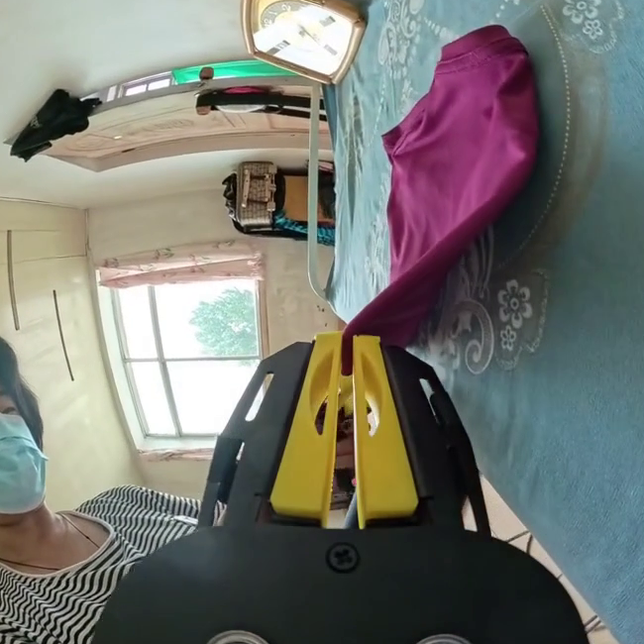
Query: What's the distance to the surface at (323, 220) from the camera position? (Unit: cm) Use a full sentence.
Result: Relative to the camera, the surface at (323, 220) sits at a depth of 255.2 centimeters.
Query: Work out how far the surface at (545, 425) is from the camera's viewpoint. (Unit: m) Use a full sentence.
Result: The surface at (545, 425) has a depth from the camera of 0.160 meters.
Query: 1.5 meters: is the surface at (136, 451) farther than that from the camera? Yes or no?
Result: Yes
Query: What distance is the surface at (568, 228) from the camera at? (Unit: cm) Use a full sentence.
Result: Looking through the camera, the surface at (568, 228) is about 14.3 centimeters away.
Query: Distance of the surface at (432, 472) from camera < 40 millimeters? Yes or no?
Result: No
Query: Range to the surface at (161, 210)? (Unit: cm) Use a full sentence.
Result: The distance from the camera to the surface at (161, 210) is 293.7 centimeters.
